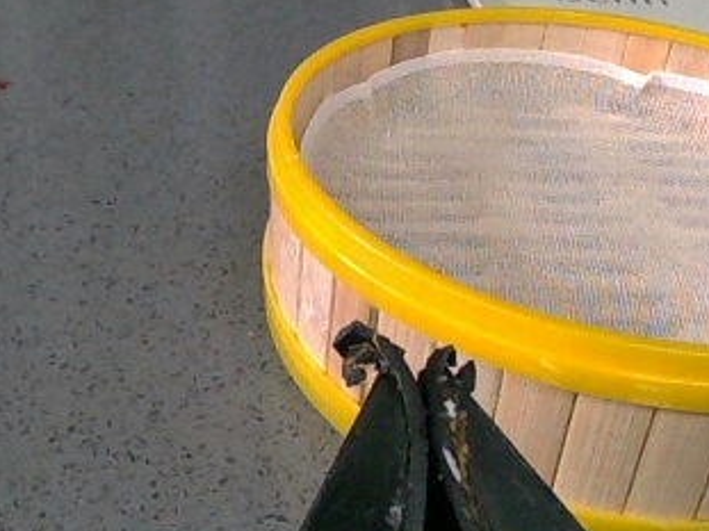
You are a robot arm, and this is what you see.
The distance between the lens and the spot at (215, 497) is 24.0 centimetres.
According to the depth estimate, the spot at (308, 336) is 26.2 centimetres from the camera.
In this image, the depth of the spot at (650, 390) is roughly 20.4 centimetres.
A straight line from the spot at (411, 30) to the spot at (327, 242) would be 14.9 centimetres long.
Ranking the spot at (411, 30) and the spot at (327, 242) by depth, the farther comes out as the spot at (411, 30).
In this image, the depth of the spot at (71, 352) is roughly 28.1 centimetres.
